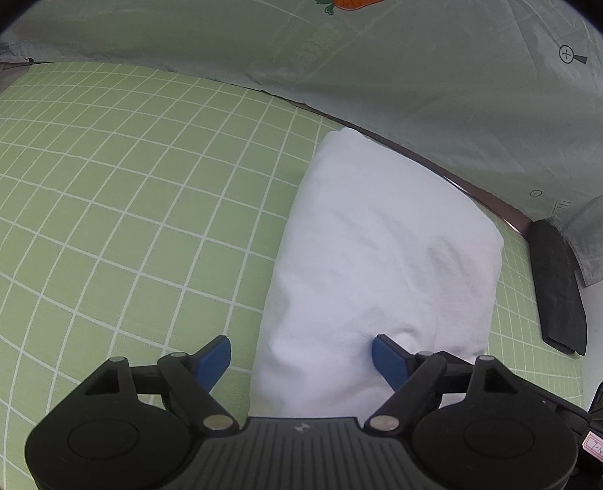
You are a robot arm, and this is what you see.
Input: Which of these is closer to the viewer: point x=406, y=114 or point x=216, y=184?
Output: Point x=216, y=184
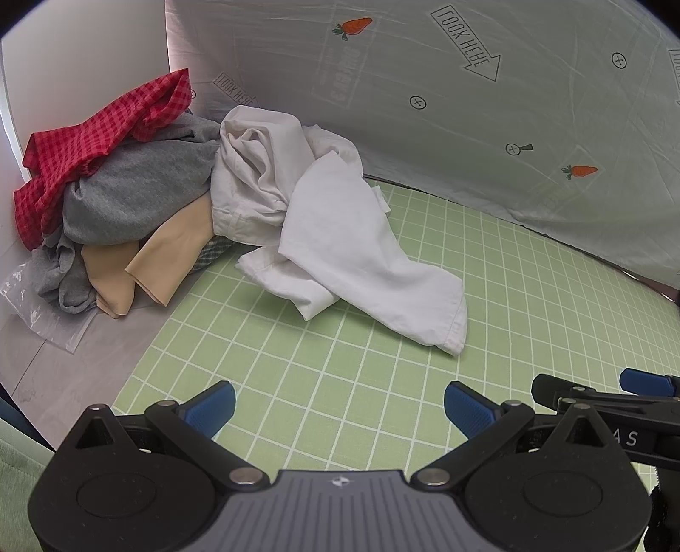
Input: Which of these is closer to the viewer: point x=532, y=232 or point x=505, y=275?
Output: Point x=505, y=275
